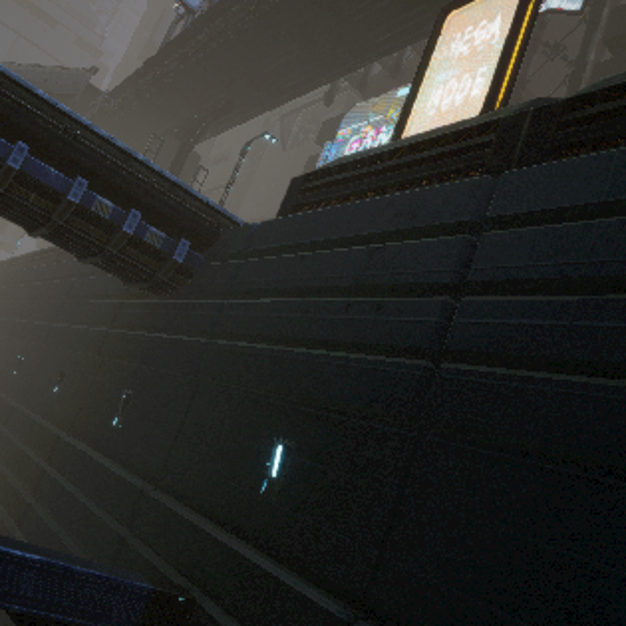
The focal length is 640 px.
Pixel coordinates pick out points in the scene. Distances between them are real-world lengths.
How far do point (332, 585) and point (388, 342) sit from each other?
127 inches

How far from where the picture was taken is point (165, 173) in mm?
13457

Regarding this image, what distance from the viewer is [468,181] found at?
30.4 ft

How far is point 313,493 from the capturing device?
9.07 metres

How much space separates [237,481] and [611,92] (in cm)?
789

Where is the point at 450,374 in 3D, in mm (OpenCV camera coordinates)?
(1623, 737, 7950)

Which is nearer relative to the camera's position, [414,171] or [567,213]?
[567,213]

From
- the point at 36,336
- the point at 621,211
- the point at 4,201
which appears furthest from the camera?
the point at 36,336

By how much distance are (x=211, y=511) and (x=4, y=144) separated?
816cm

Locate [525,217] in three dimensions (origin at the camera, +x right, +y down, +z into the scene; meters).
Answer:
(2.61, -1.21, 8.26)

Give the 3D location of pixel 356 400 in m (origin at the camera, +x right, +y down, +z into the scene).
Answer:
(0.56, 1.20, 8.94)

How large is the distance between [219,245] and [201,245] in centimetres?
50

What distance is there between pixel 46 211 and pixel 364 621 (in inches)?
401

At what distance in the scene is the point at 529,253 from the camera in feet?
25.9

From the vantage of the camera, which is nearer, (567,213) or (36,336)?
(567,213)

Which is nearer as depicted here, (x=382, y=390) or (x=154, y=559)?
(x=382, y=390)

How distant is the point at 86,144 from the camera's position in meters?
12.9

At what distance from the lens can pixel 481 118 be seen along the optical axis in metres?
11.0

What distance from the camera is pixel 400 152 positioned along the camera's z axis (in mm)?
11746

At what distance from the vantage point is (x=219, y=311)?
523 inches

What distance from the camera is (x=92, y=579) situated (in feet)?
28.0

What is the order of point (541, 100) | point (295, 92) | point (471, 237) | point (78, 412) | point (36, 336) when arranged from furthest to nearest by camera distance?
point (295, 92), point (36, 336), point (78, 412), point (541, 100), point (471, 237)

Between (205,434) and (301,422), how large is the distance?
269 centimetres
